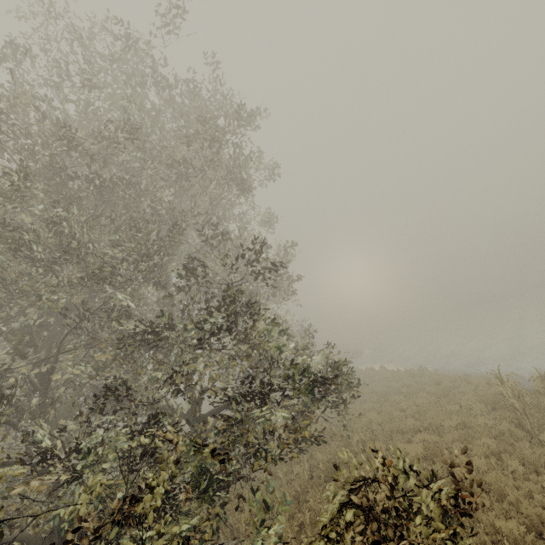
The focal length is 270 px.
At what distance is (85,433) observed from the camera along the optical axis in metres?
5.20

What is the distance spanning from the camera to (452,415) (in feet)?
37.9

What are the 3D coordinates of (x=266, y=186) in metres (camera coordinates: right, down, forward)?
(-0.27, -3.67, 11.57)

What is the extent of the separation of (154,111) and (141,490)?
32.7 ft

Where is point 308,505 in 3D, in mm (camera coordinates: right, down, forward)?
(1171, 7539, 8820)

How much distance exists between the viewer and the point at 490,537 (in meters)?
5.91

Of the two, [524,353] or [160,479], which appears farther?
[524,353]

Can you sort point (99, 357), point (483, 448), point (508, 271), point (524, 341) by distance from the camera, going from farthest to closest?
point (508, 271), point (524, 341), point (483, 448), point (99, 357)

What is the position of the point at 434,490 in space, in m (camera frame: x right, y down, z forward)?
(2.18, 2.92, 3.66)

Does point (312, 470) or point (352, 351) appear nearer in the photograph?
point (312, 470)

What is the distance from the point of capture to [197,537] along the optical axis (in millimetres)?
4586

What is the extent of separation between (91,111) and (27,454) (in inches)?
348

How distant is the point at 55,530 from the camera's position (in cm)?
584

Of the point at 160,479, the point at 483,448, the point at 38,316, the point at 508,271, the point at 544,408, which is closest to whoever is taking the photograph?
the point at 160,479

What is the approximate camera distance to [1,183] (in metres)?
4.92

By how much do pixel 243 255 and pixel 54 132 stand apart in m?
5.36

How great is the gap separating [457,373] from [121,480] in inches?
825

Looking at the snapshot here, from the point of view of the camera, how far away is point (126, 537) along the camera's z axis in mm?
4387

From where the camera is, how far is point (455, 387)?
1523 cm

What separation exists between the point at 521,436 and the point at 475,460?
191 cm

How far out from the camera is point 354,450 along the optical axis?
1109cm

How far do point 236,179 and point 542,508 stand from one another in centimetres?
1182

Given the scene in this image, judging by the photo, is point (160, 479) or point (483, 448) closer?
point (160, 479)
